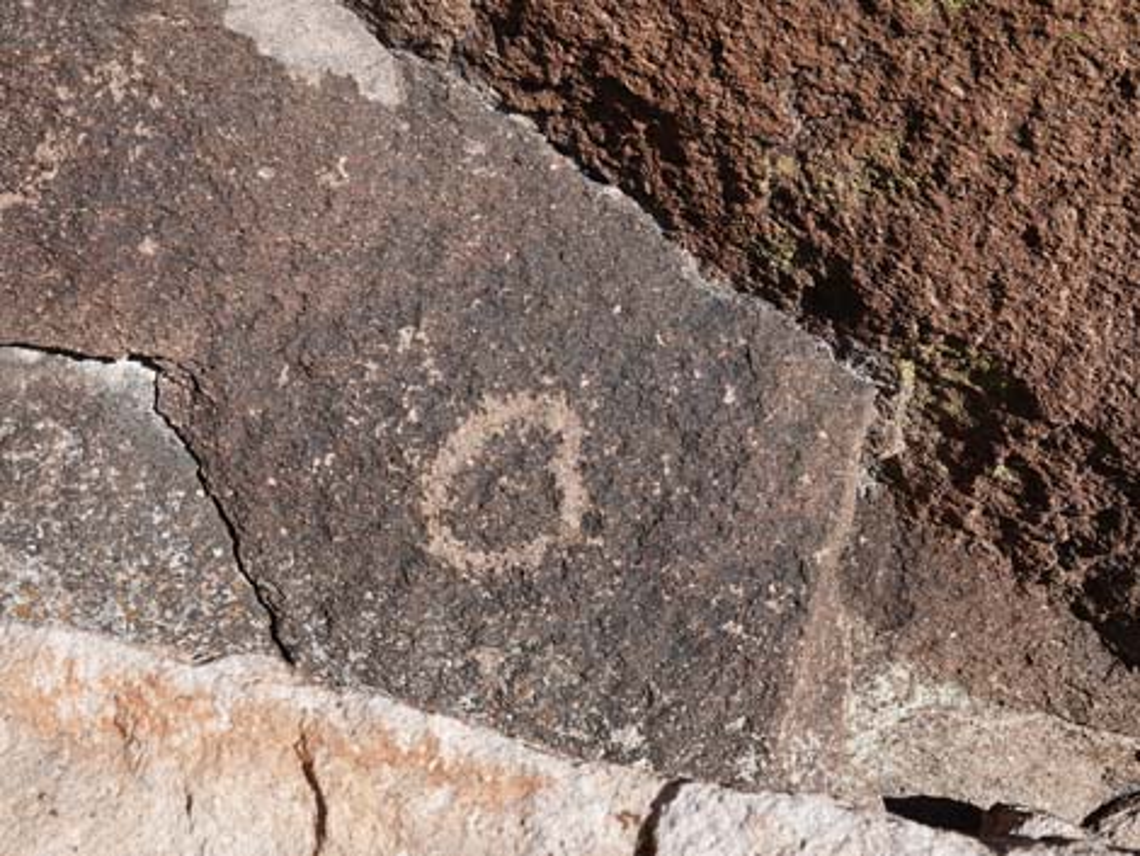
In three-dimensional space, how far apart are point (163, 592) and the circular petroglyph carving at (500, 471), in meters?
Approx. 0.3 metres.
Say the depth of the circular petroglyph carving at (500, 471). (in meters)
Approx. 2.2 metres.
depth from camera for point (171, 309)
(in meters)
Approx. 2.2 metres.
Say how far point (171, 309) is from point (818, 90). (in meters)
Approx. 0.5 metres.
